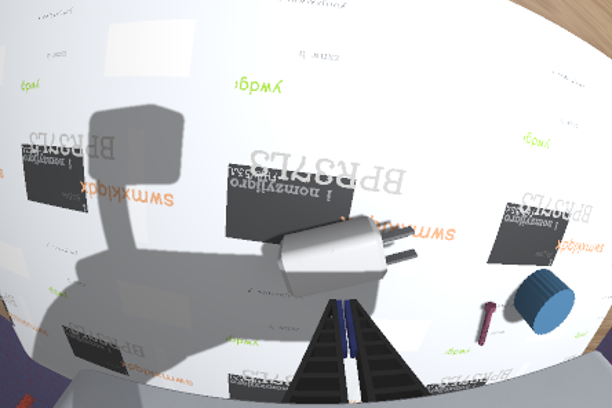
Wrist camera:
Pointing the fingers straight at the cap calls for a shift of 13.3 centimeters right and 3.2 centimeters down.
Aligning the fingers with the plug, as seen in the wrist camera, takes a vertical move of 0.9 centimeters up.
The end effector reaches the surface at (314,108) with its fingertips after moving 1.1 centimeters left, 7.2 centimeters up and 4.7 centimeters forward.
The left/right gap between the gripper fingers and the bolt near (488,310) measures 10.4 centimeters right.
